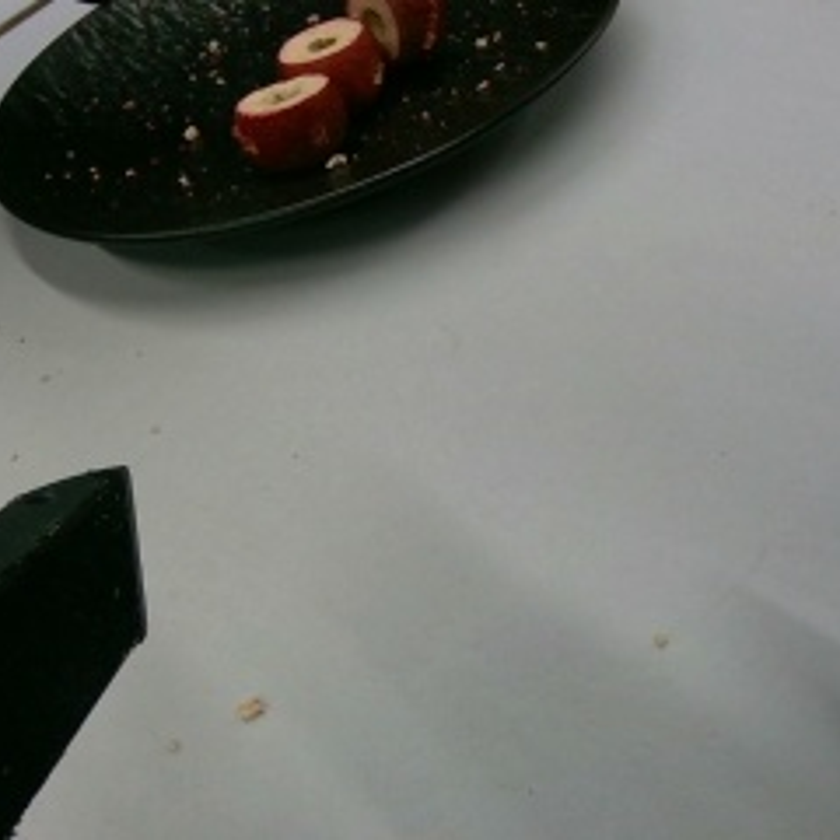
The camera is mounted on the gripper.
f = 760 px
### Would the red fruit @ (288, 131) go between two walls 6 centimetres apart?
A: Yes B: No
A

